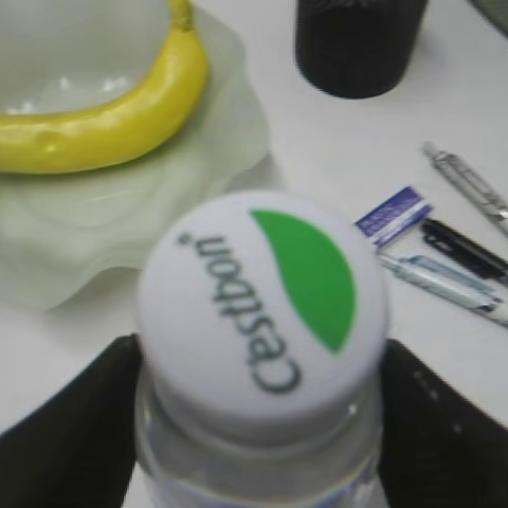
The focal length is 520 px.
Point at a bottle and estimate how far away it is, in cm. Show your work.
Pixel: (354, 42)
Edges: (295, 49), (412, 49)
Size in pixels = 412 - 295 = 117 px
True size ≈ 7.4 cm
Distance from the camera = focal length * true size / size in pixels = 520 * 7.4 / 117 = 32.9 cm
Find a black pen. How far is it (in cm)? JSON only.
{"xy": [440, 237], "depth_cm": 29.0}
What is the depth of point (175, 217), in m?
0.300
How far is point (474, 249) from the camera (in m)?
0.285
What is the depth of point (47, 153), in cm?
29.1
